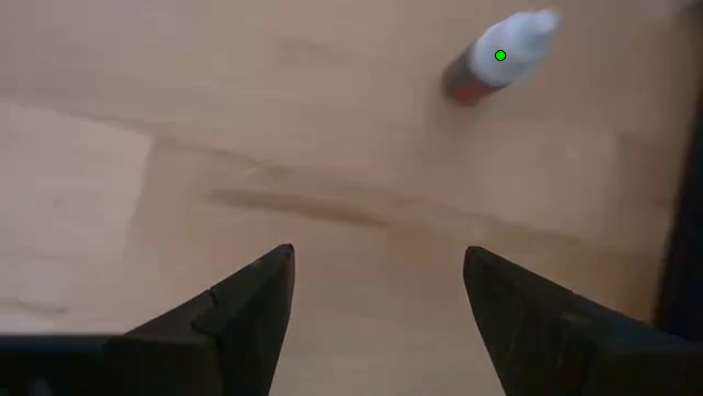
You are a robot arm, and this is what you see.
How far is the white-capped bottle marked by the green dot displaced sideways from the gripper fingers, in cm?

3.4 cm to the right

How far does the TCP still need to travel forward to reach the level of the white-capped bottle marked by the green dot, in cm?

1.7 cm

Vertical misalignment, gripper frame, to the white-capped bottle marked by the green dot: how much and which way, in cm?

5.8 cm up

